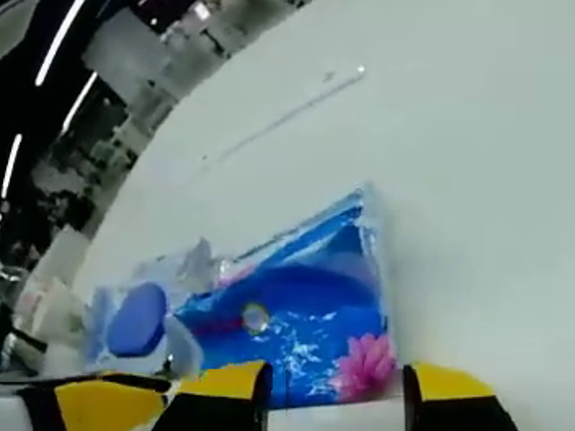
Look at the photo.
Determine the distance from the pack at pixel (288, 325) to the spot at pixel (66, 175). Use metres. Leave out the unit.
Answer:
5.445
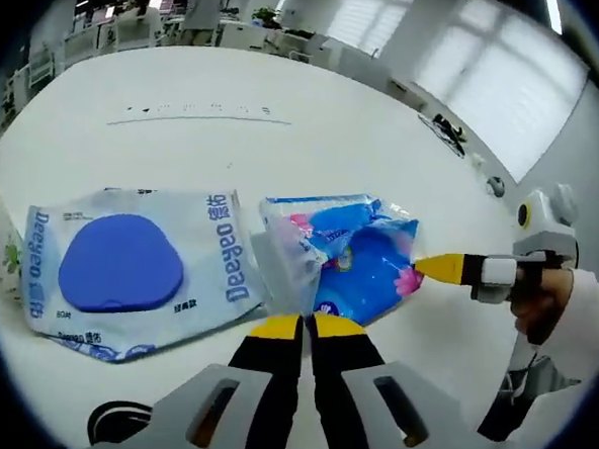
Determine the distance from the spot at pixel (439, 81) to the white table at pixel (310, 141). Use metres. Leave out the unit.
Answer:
2.515
